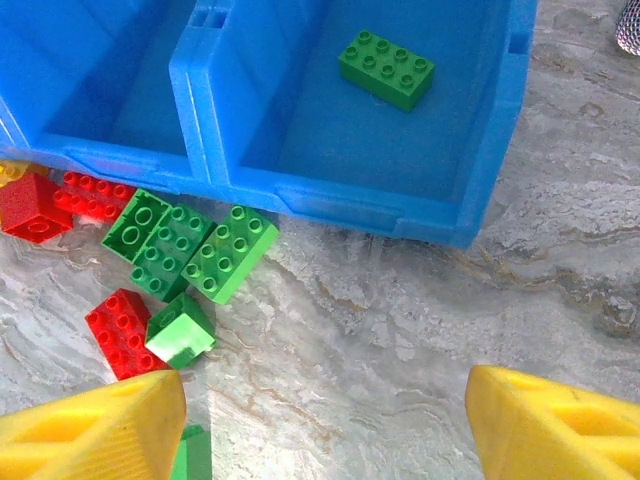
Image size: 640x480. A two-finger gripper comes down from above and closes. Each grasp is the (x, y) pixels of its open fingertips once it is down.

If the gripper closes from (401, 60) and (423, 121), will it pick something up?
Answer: No

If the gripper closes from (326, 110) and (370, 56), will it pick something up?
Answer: No

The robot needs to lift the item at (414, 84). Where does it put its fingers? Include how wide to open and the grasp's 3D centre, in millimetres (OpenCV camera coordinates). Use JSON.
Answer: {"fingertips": [[360, 108], [413, 46]], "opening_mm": 66, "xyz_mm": [49, -123, 292]}

